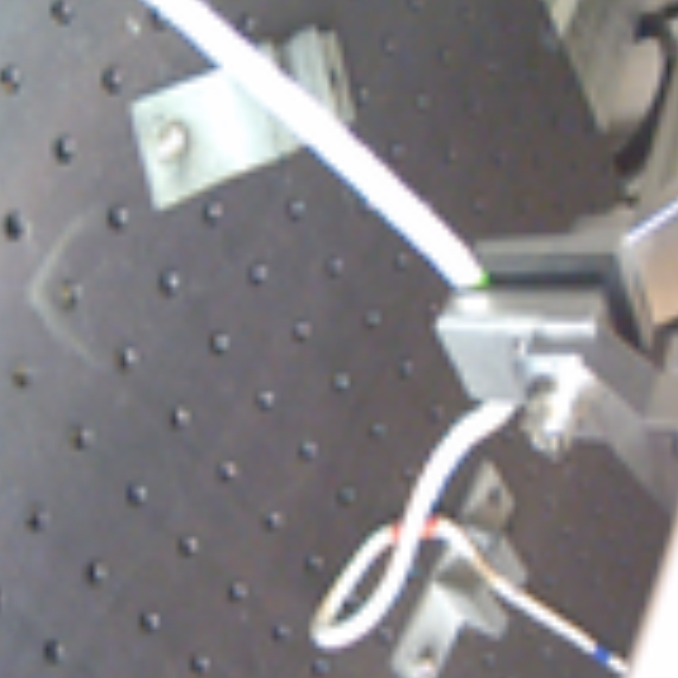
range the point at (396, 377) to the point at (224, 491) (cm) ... 8.8
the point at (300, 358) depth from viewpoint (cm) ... 26.5
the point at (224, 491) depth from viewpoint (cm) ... 24.7
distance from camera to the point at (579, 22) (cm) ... 77.5
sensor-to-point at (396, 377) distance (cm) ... 29.5
